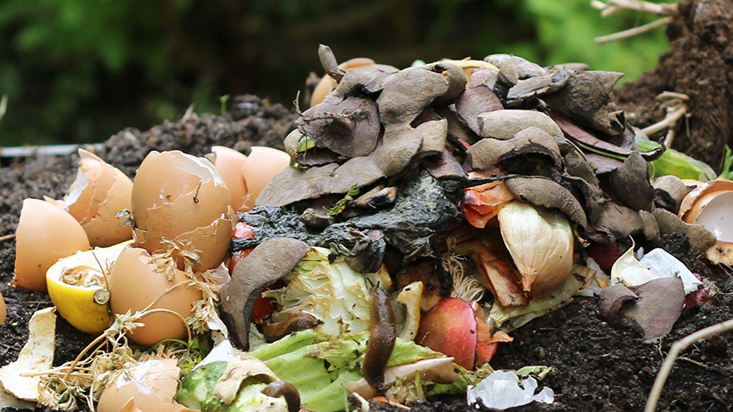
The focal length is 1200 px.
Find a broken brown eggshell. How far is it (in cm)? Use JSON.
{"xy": [181, 209], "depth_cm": 55.3}
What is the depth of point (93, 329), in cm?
57.6
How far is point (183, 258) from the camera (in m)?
0.559
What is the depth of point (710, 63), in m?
0.711
